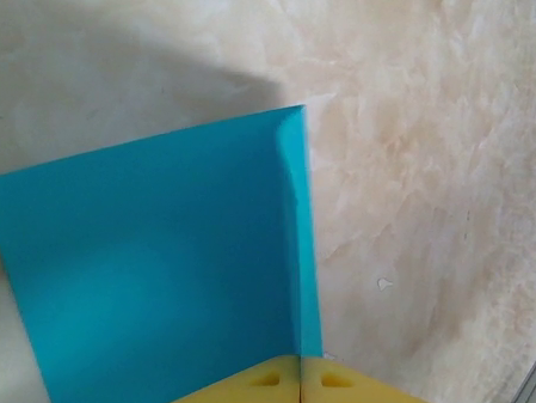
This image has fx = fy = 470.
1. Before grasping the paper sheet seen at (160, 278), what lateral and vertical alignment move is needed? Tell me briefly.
You'd go 3.7 centimeters to the left and 0.1 centimeters up.
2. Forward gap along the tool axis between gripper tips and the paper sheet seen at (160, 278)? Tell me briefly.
3.4 centimeters.
